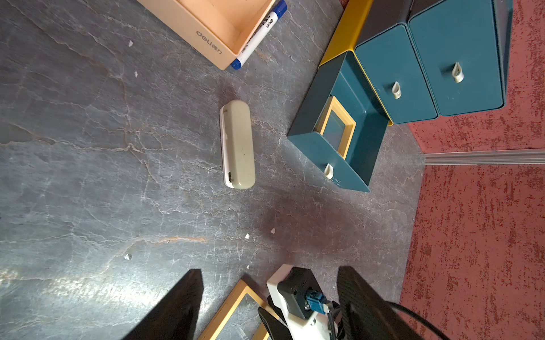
Looking at this frame, should the TCP go left to align with the white marker? Answer: No.
Would you say the drawer at (x=387, y=55) is left or right of the gripper? Answer: Right.
In the camera's picture, would you move the gripper up or down to point at the drawer at (x=387, y=55)? Answer: Up.
How far ahead, along the approach direction, is the drawer at (x=387, y=55) from the gripper fingers? Answer: 10.8 inches.
